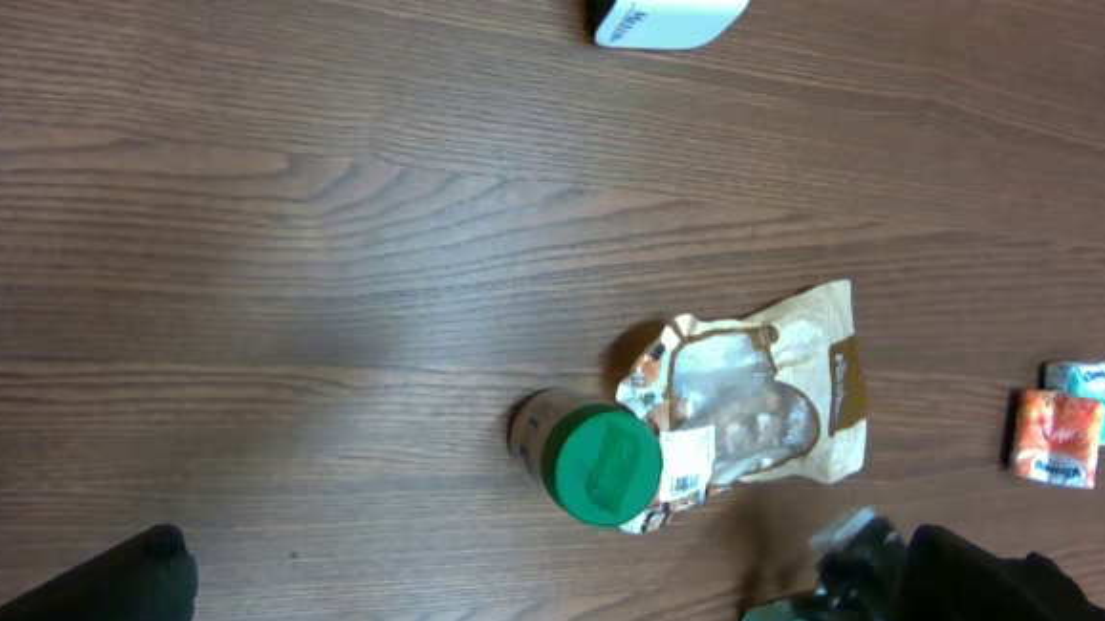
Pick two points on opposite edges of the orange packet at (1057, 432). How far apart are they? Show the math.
Actual size ≈ 7.9 cm
Edges: (1050, 484), (1064, 393)
Size in the image = √((1064 − 1050)² + (484 − 393)²) = 92 px
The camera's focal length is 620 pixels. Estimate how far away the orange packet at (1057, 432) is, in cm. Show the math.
Depth = focal length × actual size / size in the image = 620 × 7.9 / 92 = 53.2 cm
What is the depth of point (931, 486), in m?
0.528
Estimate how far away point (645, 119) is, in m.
0.420
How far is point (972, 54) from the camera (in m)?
0.503
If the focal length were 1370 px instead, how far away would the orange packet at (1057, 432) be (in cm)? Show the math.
Depth = focal length × actual size / size in the image = 1370 × 7.9 / 92 = 117.6 cm
